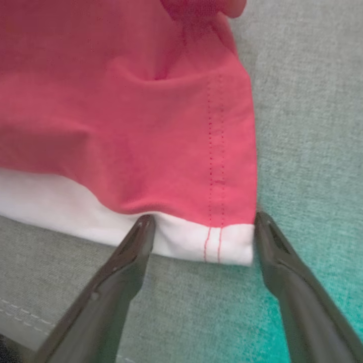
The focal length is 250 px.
the garment located at <78, 110> to the surface at <211, 22> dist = 7 cm
the garment located at <78, 110> depth estimate = 10 cm
range to the surface at <276, 349> = 8 cm
distance from the surface at <326, 255> to the surface at <133, 244> = 7 cm
viewer distance to the surface at <291, 273> = 7 cm
distance from the surface at <36, 261> to the surface at <276, 349> = 11 cm
lens-to-surface at <361, 226> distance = 8 cm
the surface at <133, 244> camera range = 9 cm
